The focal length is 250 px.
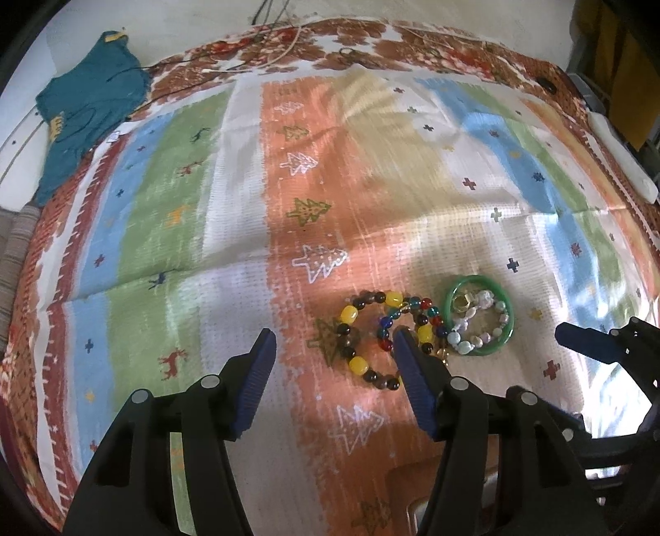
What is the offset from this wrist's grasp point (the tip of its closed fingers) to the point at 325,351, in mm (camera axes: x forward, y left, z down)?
(52, 7, 25)

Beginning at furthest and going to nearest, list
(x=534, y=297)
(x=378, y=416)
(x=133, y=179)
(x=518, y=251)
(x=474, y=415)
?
1. (x=133, y=179)
2. (x=518, y=251)
3. (x=534, y=297)
4. (x=378, y=416)
5. (x=474, y=415)

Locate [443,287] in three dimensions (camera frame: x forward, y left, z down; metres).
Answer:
(0.208, -0.095, 0.013)

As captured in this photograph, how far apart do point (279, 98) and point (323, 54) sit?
0.269 m

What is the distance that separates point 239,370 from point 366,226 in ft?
0.547

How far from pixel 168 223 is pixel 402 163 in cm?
27.3

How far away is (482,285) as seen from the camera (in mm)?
205

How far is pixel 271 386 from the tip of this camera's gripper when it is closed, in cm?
7.5

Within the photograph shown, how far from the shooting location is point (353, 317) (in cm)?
19.1

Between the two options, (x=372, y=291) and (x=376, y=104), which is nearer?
(x=372, y=291)

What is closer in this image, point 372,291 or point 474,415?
point 474,415

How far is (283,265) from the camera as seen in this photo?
19.7cm

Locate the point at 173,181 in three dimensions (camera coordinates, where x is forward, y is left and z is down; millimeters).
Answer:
(260, 204, -115)

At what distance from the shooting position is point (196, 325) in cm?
18.3

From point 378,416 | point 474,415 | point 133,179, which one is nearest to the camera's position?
point 474,415

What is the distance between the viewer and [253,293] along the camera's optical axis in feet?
0.641

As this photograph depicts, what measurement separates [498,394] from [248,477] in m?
0.209

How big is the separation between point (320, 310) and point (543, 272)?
0.778ft

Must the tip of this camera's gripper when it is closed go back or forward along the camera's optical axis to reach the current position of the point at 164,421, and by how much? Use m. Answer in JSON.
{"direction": "back", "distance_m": 0.071}

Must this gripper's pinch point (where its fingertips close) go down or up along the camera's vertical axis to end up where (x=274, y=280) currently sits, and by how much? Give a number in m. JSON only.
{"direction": "up", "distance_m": 0.028}

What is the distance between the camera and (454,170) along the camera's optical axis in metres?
0.264

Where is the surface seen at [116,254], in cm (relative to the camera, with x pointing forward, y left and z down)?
(21.6, 25.6, -2.1)

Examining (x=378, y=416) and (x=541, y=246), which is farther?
(x=541, y=246)

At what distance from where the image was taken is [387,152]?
0.904ft

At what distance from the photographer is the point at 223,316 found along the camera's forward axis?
188 millimetres

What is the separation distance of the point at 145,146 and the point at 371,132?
375 millimetres

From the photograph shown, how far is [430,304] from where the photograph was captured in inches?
7.53
